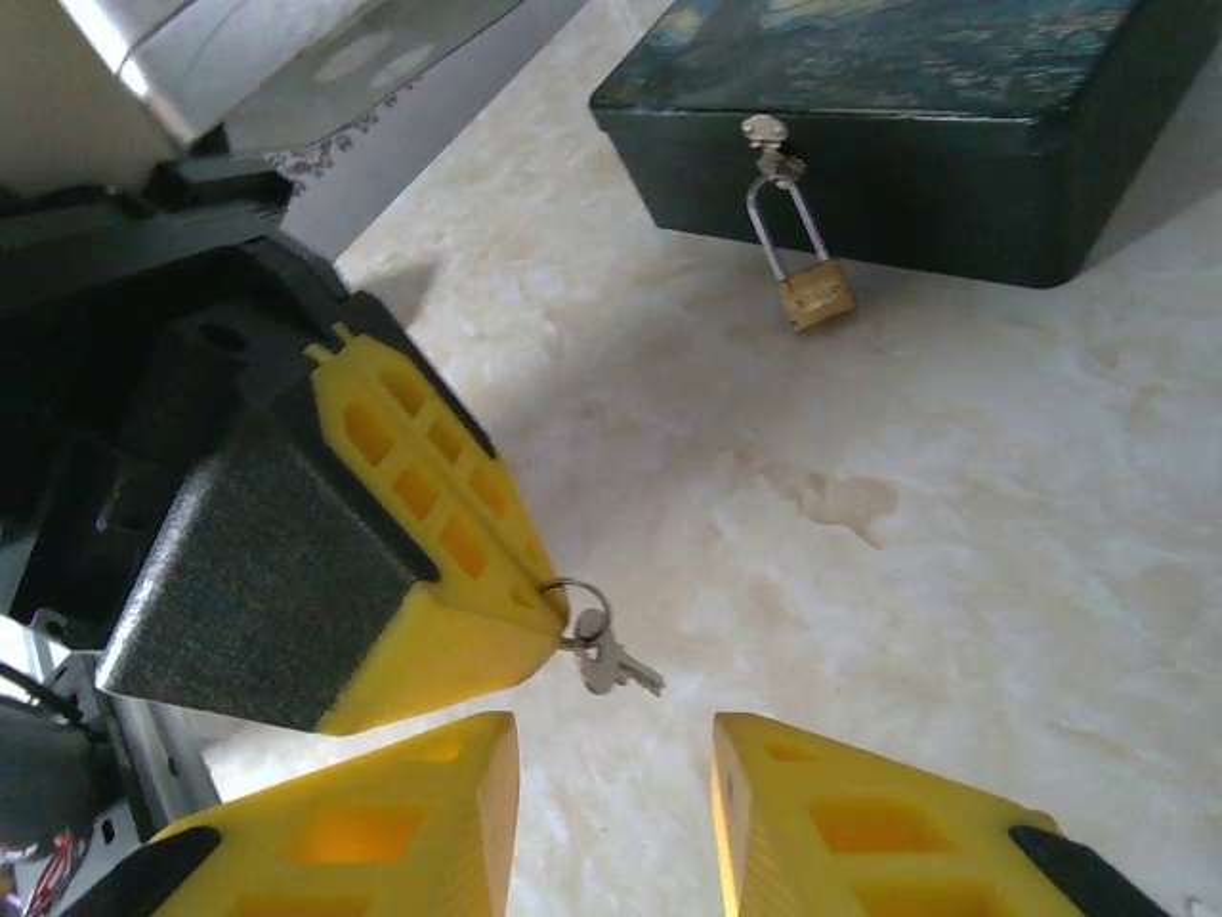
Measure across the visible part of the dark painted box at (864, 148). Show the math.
Real span ≈ 24.8 cm
Edge pixels: (615, 148), (1150, 148)
Apparent span = 1150 - 615 = 535 px
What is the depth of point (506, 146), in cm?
62.0
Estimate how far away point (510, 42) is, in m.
0.75
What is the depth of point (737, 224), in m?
0.40
